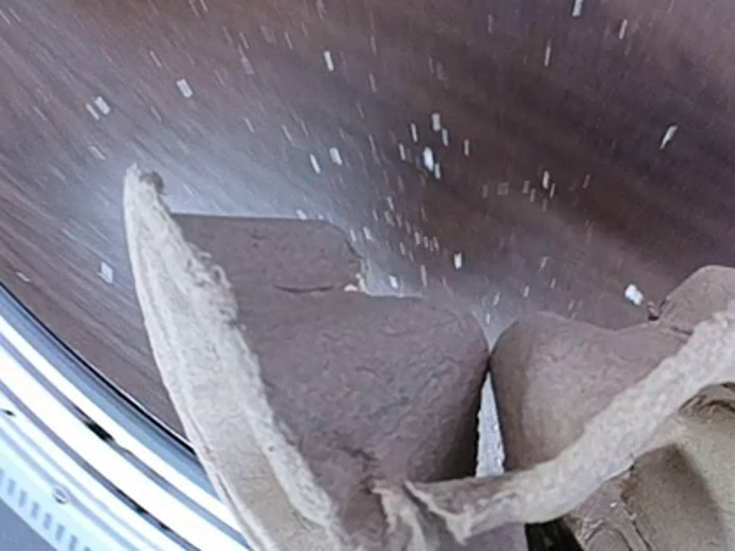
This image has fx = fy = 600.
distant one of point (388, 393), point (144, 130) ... Point (144, 130).
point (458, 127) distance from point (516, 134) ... 24 mm.
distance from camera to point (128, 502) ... 313 mm.
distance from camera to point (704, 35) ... 207 mm.
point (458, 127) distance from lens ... 238 mm.
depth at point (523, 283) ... 243 mm.
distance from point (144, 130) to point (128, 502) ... 206 mm.
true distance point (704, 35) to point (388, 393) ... 218 mm.
